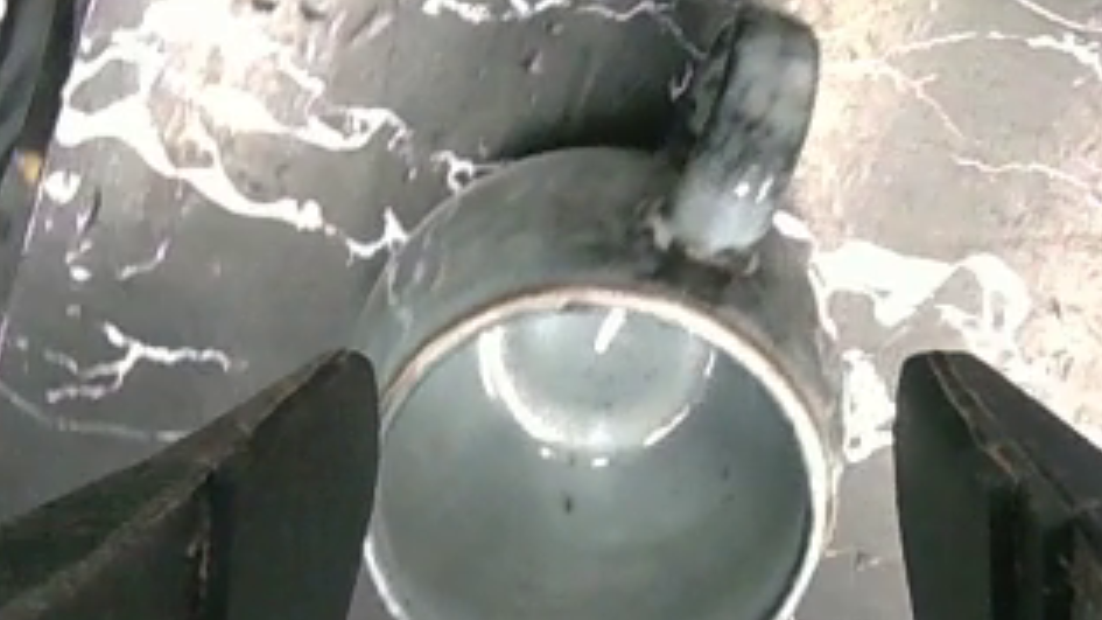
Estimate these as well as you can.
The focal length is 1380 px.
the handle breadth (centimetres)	2.0
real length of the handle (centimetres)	4.2
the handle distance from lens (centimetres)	22.2
